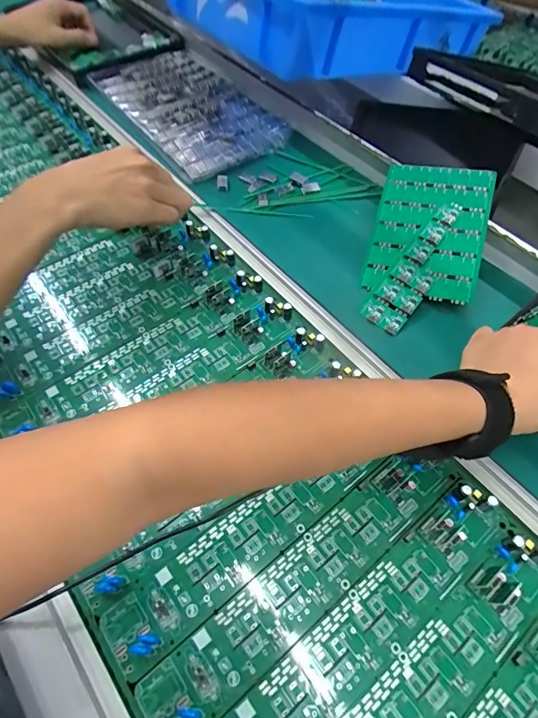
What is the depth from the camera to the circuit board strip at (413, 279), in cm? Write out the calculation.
Edge pixels: (460, 206), (372, 324)
True size parallel to the image plane ≈ 15.1 cm
Apparent size = sqrt((460 - 372)^2 + (324 - 206)^2) = 147 px
Focal length ≈ 420 px
Depth = focal length * true size / apparent size = 420 * 15.1 / 147 = 43.1 cm
